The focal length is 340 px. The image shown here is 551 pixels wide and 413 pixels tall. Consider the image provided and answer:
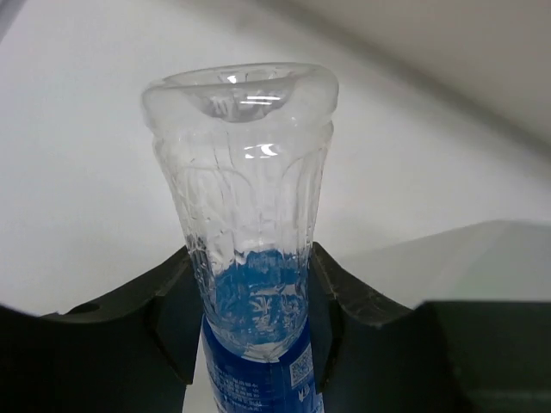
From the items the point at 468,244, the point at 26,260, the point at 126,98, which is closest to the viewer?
the point at 26,260

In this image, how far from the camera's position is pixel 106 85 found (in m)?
0.43

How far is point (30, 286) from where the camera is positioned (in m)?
0.39

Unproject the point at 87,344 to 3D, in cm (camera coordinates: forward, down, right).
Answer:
(5.1, 2.1, -2.8)

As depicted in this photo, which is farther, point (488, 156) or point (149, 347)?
point (488, 156)

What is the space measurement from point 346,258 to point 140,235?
0.920 feet

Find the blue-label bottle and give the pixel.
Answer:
(250, 215)

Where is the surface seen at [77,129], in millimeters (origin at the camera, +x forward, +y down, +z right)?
(421, -101, -240)

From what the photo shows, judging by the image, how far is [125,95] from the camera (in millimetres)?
436

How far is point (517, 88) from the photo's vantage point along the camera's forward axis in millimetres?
524

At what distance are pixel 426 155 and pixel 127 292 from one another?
20.98 inches

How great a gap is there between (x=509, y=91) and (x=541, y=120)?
8.8 cm

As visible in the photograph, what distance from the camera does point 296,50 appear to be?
0.49 meters

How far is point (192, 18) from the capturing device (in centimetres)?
46.5

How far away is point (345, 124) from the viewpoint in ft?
1.64

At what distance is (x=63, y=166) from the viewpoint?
41.3cm

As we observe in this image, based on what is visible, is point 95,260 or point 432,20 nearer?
point 95,260

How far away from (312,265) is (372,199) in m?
0.41
